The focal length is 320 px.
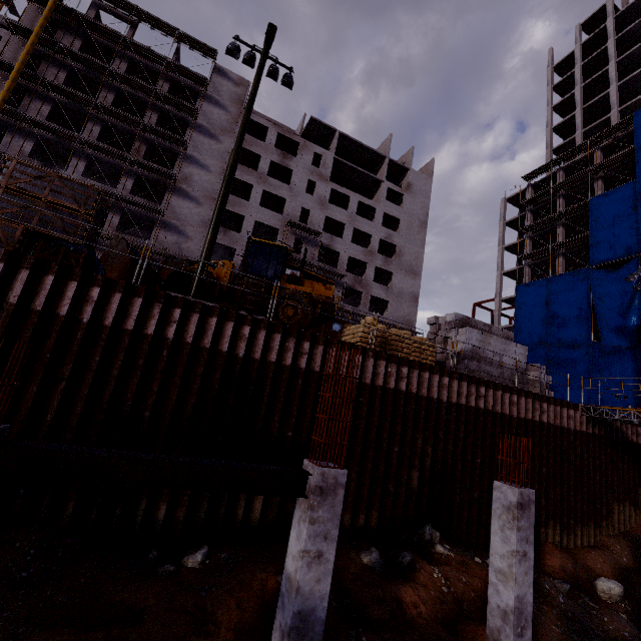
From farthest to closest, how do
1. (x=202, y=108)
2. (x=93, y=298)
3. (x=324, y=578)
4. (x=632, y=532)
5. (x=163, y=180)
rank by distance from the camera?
(x=202, y=108) > (x=163, y=180) > (x=632, y=532) > (x=93, y=298) > (x=324, y=578)

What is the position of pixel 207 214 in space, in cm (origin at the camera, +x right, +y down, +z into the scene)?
(-1184, -1111, 3369)

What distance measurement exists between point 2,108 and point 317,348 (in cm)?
3514

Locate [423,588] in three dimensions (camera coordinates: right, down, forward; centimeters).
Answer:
(258, 672, 804)

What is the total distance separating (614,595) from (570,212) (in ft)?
129

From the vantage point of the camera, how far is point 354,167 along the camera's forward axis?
42.7 metres

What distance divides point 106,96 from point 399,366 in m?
38.8

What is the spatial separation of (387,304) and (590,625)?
3512 centimetres

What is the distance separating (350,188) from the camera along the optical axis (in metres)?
47.0

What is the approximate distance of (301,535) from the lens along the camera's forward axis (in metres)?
5.28

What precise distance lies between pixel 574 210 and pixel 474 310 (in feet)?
55.5

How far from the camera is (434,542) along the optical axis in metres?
9.93

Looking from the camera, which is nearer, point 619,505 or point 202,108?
point 619,505

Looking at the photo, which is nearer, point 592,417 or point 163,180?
point 592,417

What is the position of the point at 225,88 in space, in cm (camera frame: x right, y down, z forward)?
(-1082, -2650, 3662)

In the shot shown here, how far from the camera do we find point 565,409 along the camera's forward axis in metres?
15.3

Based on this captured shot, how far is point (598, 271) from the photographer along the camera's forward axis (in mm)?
32031

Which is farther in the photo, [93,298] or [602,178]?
[602,178]

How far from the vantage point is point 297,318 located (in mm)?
12680

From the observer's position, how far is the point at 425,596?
7809mm

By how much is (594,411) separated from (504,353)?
242 inches

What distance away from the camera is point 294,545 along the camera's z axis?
5410 millimetres

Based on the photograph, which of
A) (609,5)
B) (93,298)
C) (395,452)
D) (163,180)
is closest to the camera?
(93,298)
